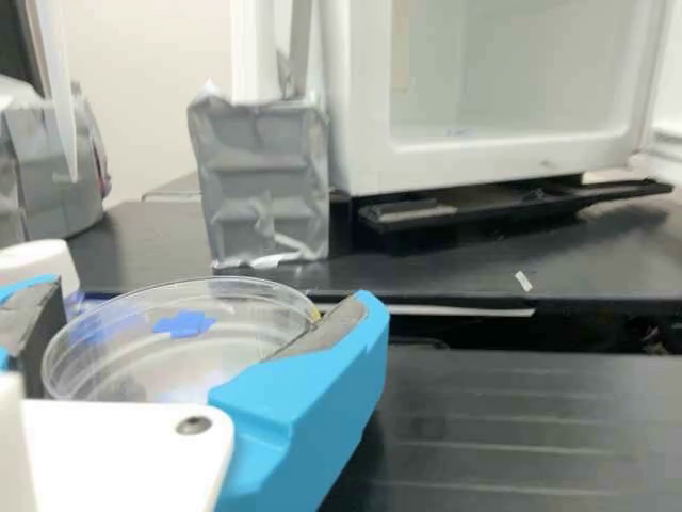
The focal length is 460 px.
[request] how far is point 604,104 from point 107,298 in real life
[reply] roughly 49.3 centimetres
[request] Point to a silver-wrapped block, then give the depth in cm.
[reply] 262,186, 32.6 centimetres
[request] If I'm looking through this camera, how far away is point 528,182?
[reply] The camera is 46.3 centimetres from point 528,182.
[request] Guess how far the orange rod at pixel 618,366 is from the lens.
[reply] I can't spot any orange rod.
